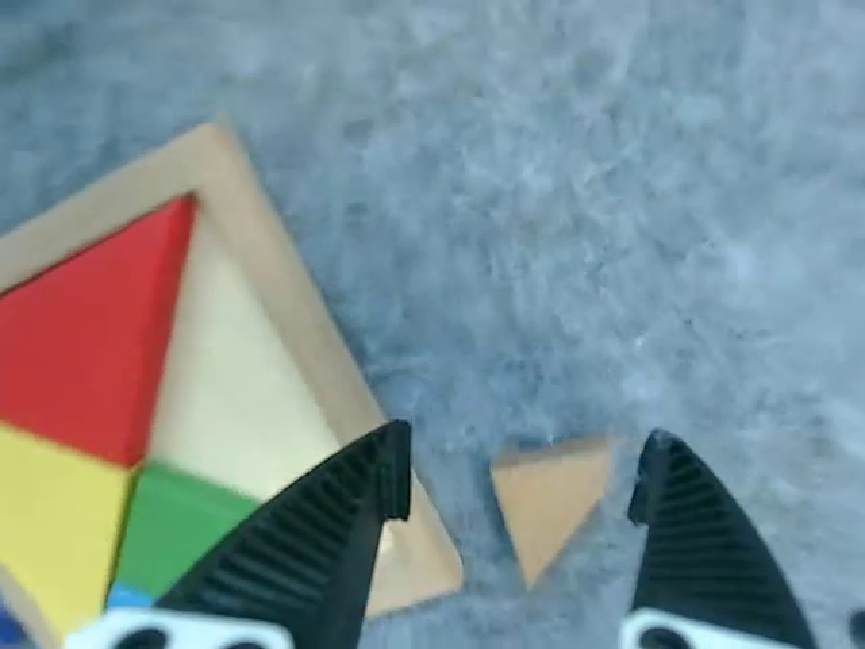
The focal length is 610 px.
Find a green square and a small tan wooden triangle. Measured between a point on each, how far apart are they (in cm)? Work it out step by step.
Green square: at (191, 519), depth ≈ 15.5 cm
Small tan wooden triangle: at (548, 505), depth ≈ 14.8 cm
Offset across the image ≈ 8.9 cm
Depth offset = 15.5 - 14.8 = 0.7 cm
Total distance = √(offset across the image² + depth offset²) = √(8.9² + 0.7²) = 8.9 cm
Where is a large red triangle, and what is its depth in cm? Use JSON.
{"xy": [81, 340], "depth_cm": 14.3}
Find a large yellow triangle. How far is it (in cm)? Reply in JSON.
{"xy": [47, 542], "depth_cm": 16.3}
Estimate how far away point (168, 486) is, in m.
0.15
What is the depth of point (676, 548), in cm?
9.0
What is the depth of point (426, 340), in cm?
14.3
